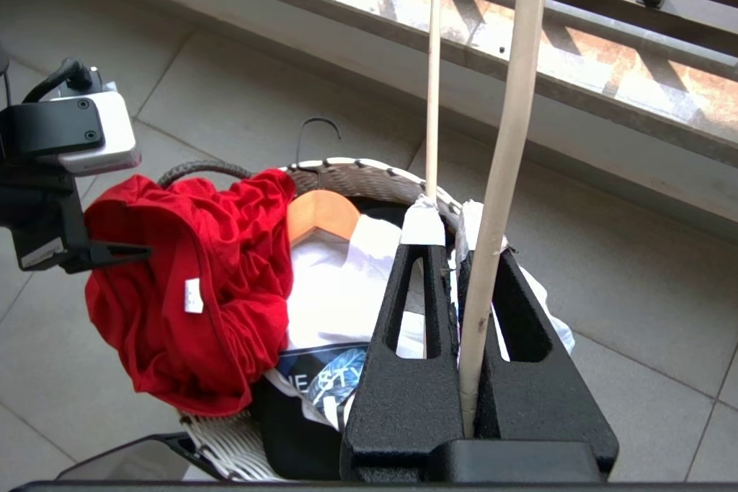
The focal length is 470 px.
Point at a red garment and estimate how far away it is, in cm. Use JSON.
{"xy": [194, 356], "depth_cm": 39.0}
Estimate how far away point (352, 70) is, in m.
0.816
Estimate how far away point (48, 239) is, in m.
0.301
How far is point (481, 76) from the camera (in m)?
0.622
